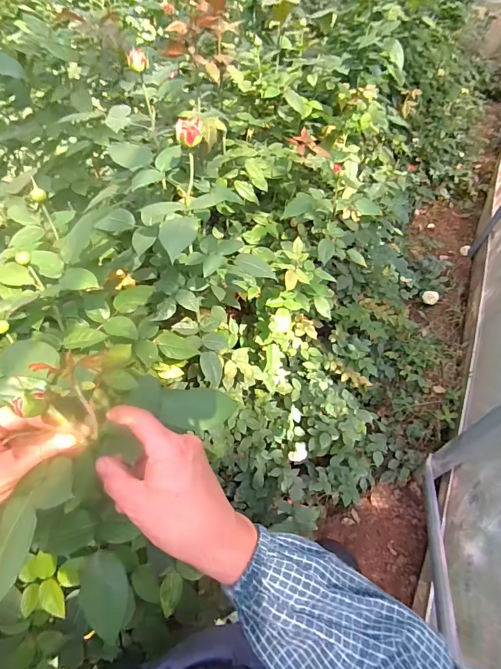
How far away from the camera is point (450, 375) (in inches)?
54.21

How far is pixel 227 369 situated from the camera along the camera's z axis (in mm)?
845

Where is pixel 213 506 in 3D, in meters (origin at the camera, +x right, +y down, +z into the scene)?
(-0.028, 0.129, 0.279)

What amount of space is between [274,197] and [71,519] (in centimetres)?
93.9

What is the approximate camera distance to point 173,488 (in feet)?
0.888

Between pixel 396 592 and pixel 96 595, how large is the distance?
1038 millimetres

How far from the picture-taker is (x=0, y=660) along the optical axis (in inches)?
15.87

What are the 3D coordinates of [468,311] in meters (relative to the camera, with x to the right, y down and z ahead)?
(0.957, -0.100, 1.628)

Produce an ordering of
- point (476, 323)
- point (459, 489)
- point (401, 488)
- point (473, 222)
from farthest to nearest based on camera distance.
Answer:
1. point (473, 222)
2. point (476, 323)
3. point (401, 488)
4. point (459, 489)

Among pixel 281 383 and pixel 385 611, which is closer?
pixel 385 611

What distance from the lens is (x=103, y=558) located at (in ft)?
1.065

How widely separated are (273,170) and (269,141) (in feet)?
0.580

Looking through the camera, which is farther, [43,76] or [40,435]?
[43,76]

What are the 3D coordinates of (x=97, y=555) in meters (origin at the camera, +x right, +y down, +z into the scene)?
(-0.135, 0.195, 0.327)

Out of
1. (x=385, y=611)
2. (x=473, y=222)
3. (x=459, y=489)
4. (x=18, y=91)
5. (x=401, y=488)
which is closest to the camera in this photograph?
(x=385, y=611)

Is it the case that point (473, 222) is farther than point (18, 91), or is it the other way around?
point (473, 222)

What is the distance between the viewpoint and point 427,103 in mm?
2203

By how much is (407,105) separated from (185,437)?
1325 millimetres

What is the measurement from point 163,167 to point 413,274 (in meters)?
1.464

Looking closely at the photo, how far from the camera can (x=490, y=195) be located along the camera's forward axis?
211.2 cm

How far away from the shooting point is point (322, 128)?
1158mm

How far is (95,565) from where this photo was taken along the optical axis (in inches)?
12.76

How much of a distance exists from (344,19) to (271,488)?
54.75 inches
